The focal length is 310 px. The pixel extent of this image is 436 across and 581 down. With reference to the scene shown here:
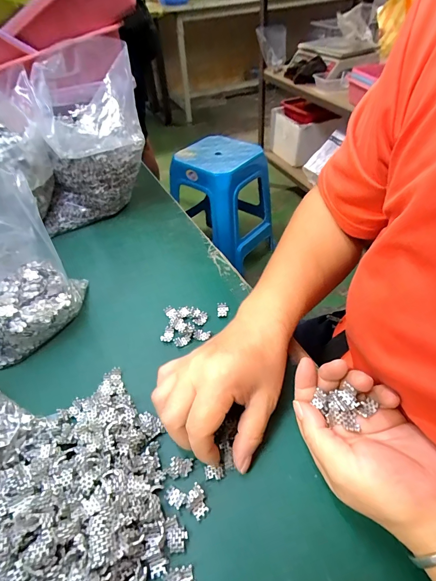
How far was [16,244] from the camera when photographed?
1.319 ft

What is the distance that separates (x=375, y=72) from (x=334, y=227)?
3.456 ft

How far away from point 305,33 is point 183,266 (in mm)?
1963

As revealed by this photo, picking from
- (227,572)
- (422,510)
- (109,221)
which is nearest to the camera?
(422,510)

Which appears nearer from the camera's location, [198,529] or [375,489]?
[375,489]

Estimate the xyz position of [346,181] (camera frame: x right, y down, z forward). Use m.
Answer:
(0.108, -0.091, 0.264)

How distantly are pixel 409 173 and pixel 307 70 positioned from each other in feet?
4.11

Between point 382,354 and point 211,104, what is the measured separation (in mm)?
2432

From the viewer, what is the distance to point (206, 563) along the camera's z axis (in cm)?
19.5

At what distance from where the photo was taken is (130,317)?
14.81 inches

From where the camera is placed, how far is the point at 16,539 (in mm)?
192

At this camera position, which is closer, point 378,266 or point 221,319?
point 378,266

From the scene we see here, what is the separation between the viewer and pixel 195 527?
209 mm

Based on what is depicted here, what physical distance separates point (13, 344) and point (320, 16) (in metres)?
2.26

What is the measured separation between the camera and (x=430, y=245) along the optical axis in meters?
0.17

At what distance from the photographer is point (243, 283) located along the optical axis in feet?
1.23

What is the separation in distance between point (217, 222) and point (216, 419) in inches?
39.83

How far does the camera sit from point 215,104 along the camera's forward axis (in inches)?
87.65

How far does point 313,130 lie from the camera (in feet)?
4.64

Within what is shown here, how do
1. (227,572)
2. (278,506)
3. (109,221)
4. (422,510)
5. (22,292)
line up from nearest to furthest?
1. (422,510)
2. (227,572)
3. (278,506)
4. (22,292)
5. (109,221)

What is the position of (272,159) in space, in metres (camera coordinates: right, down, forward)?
(0.279, -0.663, 1.622)

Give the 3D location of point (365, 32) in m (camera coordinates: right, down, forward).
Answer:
(0.592, -1.027, 1.295)

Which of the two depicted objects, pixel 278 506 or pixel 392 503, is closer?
pixel 392 503
